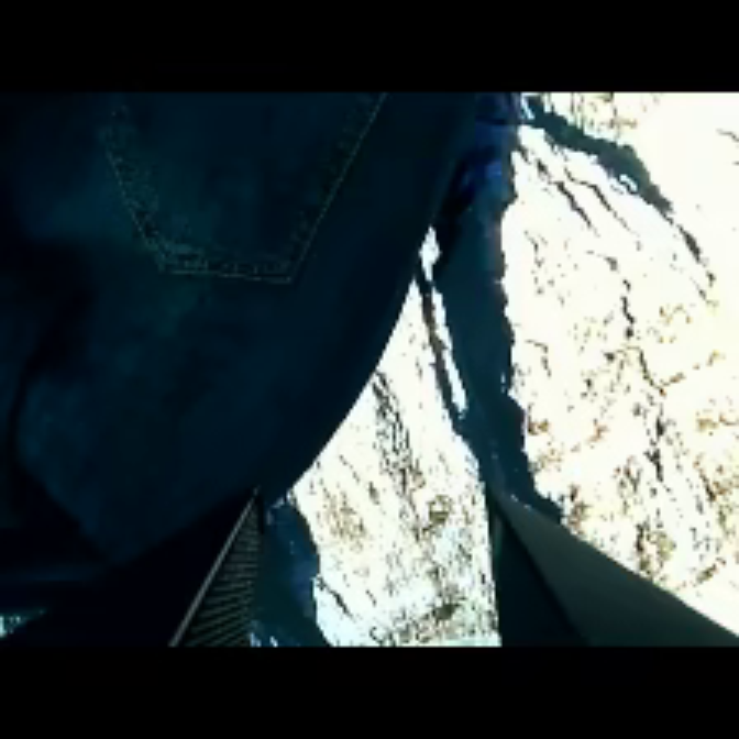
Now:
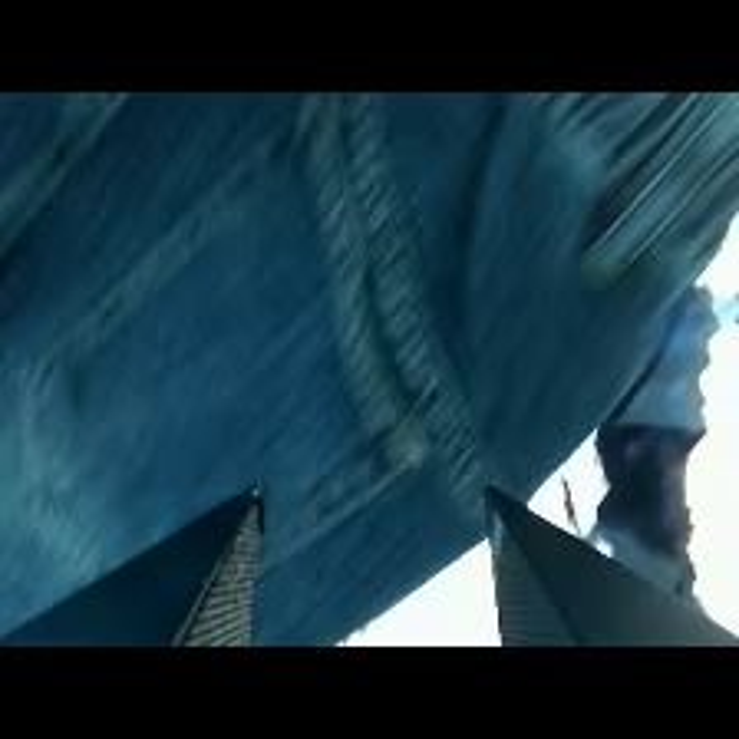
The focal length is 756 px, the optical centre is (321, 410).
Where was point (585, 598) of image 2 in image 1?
on the gripper
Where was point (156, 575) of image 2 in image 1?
on the gripper
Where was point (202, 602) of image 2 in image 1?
on the gripper
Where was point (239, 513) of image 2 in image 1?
on the gripper
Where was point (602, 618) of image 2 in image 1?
on the gripper
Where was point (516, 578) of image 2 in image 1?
on the gripper
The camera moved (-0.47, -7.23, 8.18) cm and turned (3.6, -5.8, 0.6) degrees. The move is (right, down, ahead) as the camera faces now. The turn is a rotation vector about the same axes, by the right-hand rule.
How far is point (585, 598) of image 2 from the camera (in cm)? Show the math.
Match in image 1: it moves with the camera, so can't triangulate
Depth by eye ≈ 12.5 cm
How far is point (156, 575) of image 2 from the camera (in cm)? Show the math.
Match in image 1: it moves with the camera, so can't triangulate
Depth by eye ≈ 12.5 cm
